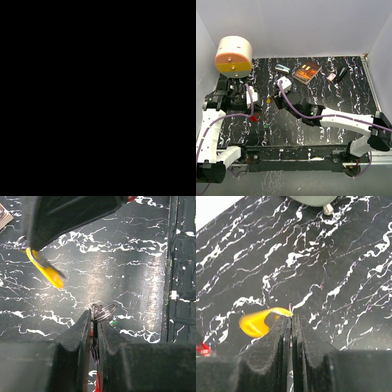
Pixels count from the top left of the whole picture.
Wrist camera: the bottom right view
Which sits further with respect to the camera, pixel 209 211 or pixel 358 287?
pixel 209 211

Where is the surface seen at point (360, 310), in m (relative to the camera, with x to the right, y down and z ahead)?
(0.126, 0.031, 0.425)

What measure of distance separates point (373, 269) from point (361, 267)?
25 mm

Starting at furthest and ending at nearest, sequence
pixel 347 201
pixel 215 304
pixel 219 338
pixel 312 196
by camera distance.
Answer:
pixel 347 201, pixel 312 196, pixel 215 304, pixel 219 338

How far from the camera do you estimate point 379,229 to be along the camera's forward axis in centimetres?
51.9

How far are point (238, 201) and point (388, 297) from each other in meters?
0.467

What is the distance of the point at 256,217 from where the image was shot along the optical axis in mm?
577

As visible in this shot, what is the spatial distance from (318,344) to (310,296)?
357mm

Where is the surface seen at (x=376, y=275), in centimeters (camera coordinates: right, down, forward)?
(17.2, -3.9, 45.8)

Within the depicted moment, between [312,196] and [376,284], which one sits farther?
[312,196]

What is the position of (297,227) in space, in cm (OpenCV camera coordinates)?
(1.0, -16.3, 54.6)

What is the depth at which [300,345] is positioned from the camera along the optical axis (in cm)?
9.7

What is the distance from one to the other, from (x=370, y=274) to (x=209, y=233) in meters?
0.404

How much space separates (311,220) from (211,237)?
0.256 meters

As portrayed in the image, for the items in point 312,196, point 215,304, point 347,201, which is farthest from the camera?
point 347,201

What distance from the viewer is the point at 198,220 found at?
0.594 m

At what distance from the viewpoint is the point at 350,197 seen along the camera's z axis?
1.906 ft

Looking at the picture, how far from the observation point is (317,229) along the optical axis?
1.761 ft

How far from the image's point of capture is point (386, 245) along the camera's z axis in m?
0.494

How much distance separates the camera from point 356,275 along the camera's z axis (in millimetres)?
463

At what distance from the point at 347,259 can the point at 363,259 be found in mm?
35

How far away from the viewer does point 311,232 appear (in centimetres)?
53.4
